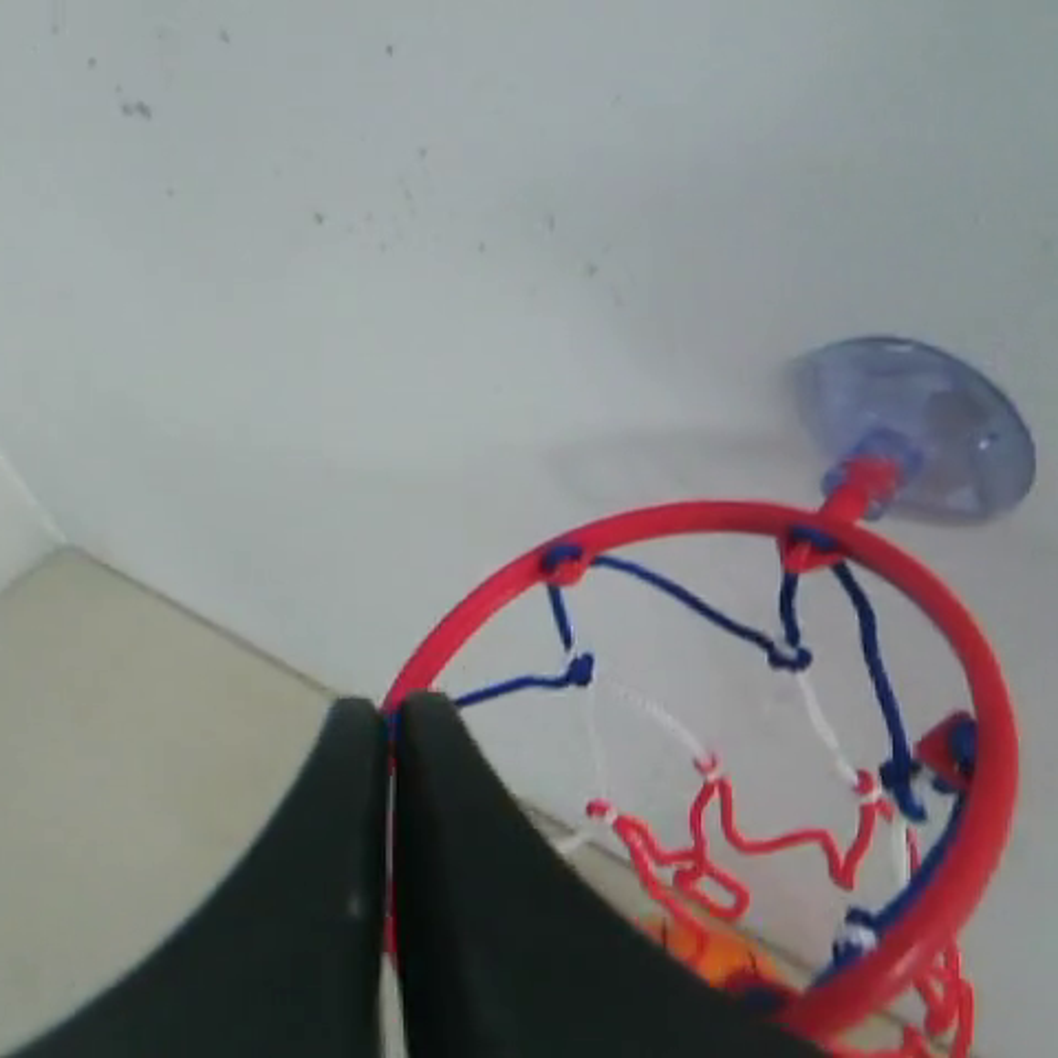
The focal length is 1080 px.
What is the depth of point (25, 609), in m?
0.788
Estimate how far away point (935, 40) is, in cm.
14.9
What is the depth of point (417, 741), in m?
0.103
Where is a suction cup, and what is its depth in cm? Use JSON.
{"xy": [913, 419], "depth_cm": 18.8}
